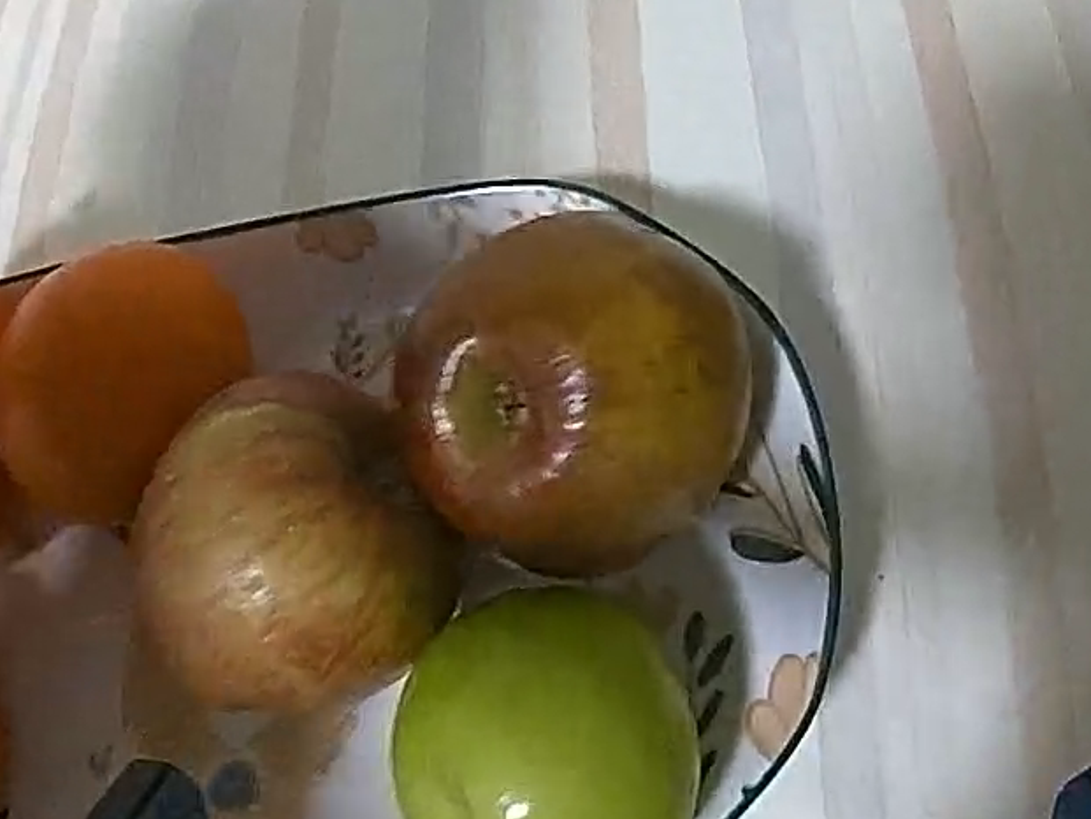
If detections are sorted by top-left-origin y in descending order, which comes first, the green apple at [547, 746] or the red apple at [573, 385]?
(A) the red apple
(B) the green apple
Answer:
B
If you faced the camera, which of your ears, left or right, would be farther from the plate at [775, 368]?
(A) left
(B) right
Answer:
B
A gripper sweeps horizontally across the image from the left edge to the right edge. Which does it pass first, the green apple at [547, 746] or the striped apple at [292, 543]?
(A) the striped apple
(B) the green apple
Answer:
A
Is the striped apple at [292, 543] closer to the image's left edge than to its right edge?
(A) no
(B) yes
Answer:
B
